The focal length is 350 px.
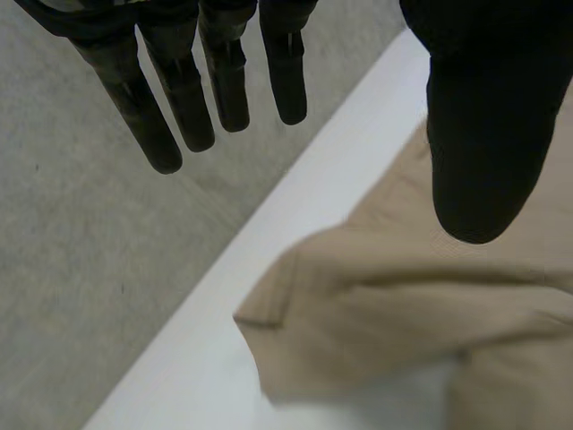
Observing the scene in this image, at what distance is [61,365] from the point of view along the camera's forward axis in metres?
0.55

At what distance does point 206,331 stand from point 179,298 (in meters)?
0.12

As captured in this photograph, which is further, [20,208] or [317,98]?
[317,98]

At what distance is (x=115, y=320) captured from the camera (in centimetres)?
58.9

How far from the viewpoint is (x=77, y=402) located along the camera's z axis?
1.863 ft

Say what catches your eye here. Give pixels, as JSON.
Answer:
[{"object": "shorts", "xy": [394, 313]}]

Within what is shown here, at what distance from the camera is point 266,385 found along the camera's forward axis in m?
0.41

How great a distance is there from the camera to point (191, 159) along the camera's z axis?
636 mm

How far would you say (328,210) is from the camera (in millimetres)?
548

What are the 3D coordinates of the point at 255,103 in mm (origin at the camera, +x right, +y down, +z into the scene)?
(-63, -226, 692)

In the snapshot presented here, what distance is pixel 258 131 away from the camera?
69.8 cm

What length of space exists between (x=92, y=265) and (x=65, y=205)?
10.4cm

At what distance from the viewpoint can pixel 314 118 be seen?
2.502 feet

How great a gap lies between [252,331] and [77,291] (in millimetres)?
306

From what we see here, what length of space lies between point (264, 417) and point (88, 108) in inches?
20.28

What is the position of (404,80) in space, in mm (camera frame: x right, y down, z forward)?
(228, -269, 681)

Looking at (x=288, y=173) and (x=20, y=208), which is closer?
(x=20, y=208)

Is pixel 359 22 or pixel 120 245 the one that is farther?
pixel 359 22
